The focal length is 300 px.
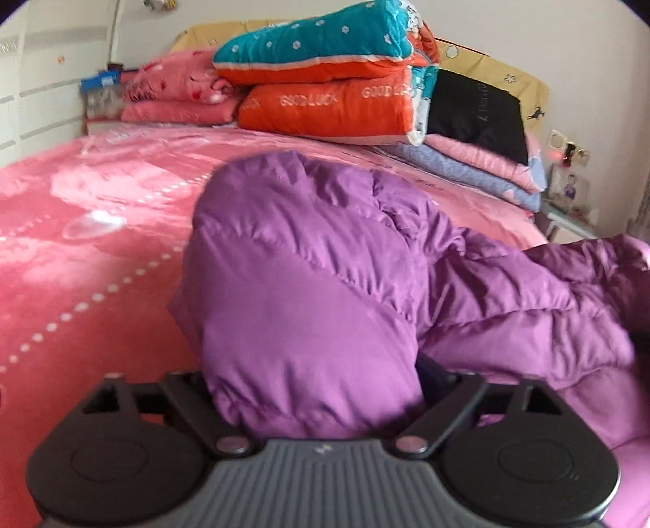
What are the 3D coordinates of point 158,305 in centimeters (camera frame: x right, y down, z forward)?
(-11.9, 1.6, 19.6)

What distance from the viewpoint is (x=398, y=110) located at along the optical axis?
64.4 cm

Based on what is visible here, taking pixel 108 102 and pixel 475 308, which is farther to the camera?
pixel 108 102

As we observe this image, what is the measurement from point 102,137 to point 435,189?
40.69 inches

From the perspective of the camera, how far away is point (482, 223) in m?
0.512

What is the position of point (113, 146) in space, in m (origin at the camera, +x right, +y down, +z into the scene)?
(-0.549, -0.358, 0.590)

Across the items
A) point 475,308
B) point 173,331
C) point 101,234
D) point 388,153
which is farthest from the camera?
point 388,153

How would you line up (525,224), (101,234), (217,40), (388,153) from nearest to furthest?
(101,234), (525,224), (388,153), (217,40)

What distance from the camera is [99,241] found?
0.245 meters

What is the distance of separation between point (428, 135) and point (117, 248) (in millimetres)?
813

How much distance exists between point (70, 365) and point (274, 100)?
2.756 ft

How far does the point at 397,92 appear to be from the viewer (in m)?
0.625

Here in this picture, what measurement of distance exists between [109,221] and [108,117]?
1.555 m

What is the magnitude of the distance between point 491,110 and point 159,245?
0.960 m

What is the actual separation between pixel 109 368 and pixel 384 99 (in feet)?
2.500

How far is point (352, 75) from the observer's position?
0.637m

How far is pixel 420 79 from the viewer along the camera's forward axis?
691mm

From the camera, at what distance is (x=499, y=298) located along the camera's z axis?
14.7 cm

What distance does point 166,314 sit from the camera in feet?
0.627

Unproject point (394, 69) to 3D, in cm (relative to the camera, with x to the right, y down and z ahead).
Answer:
(17.7, -53.0, 59.7)

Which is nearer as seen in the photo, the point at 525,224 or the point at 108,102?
the point at 525,224

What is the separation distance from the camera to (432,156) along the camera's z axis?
0.772 metres

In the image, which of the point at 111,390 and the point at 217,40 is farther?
the point at 217,40
